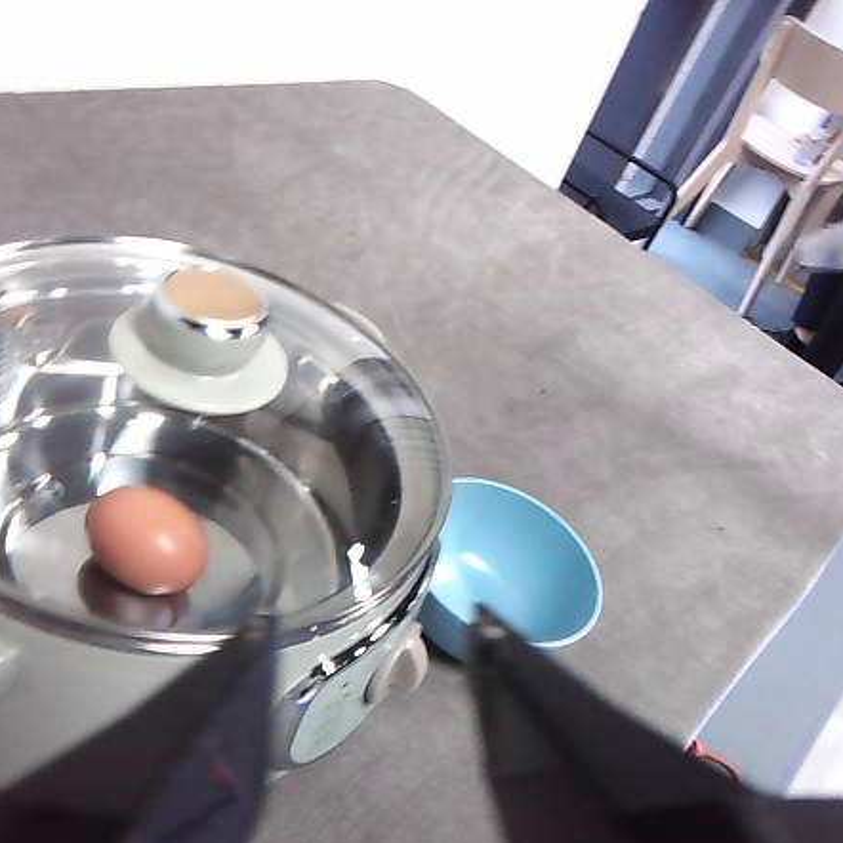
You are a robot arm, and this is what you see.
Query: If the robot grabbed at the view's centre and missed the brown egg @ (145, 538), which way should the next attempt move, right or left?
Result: Left
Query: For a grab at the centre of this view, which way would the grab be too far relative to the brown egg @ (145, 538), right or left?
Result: Right
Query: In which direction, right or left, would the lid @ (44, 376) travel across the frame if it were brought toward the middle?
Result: Right
